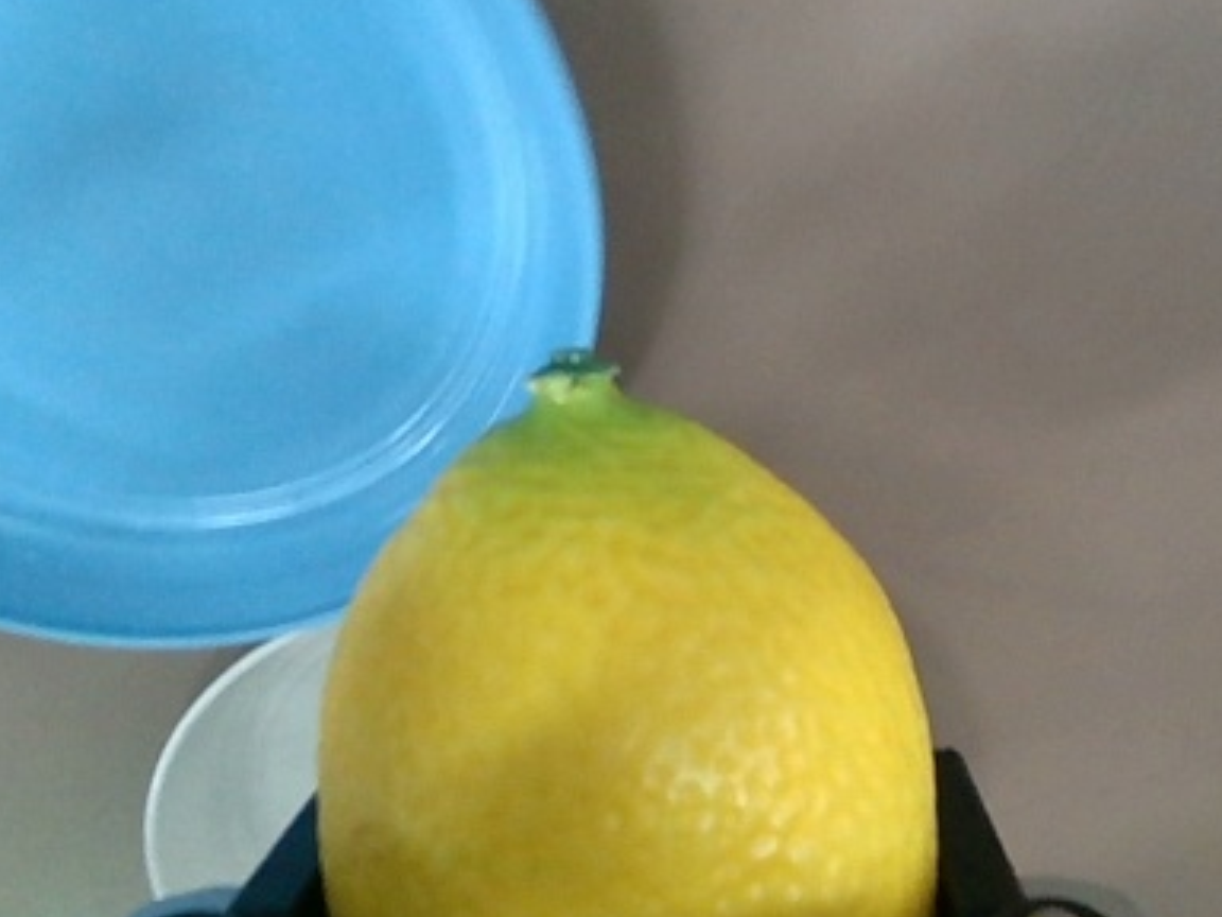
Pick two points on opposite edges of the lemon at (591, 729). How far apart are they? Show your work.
Real size ≈ 6.1 cm
Opposite edges: (323, 729), (927, 729)
Apparent size = 927 − 323 = 604 px
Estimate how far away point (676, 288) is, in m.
0.252
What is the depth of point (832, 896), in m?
0.109
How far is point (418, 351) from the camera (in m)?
0.251
